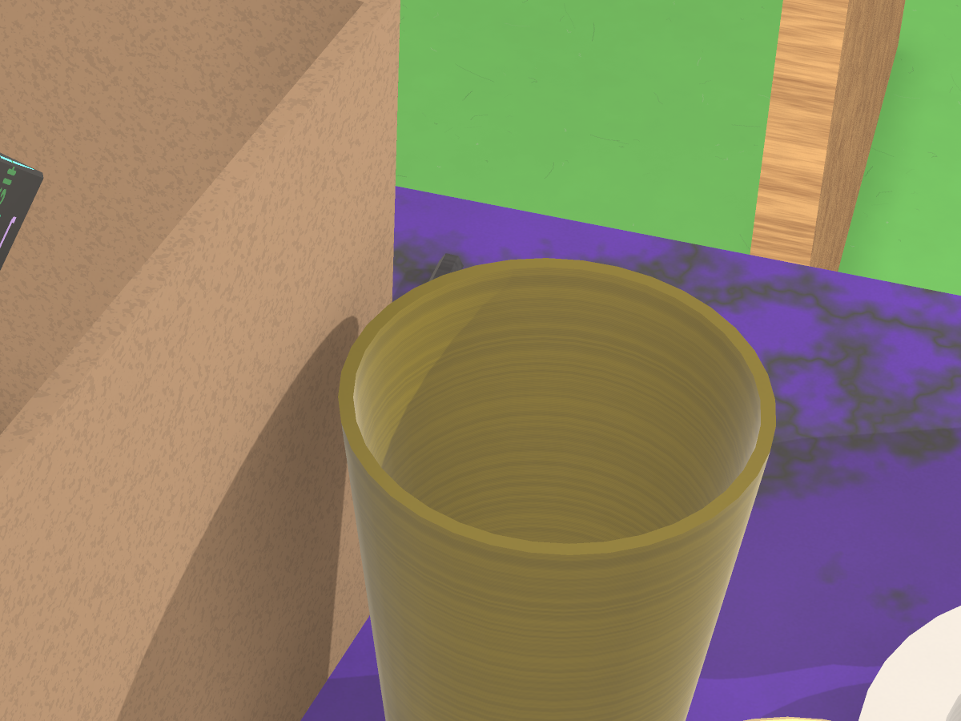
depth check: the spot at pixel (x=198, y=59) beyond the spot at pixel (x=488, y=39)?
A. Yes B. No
B.
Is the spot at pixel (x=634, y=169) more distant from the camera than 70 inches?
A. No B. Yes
B.
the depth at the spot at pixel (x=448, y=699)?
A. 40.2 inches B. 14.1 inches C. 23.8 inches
C.
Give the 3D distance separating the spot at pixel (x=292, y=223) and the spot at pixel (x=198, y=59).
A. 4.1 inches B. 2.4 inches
B.
